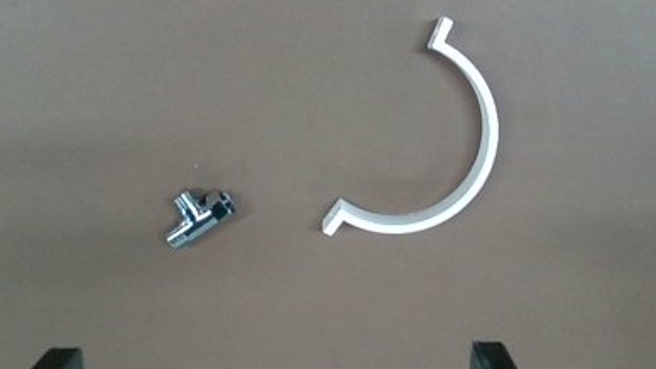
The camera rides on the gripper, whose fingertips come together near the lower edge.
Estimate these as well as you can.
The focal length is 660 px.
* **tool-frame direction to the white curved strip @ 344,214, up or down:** down
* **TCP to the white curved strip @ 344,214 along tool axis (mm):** 358
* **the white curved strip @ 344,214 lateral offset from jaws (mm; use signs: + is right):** 28
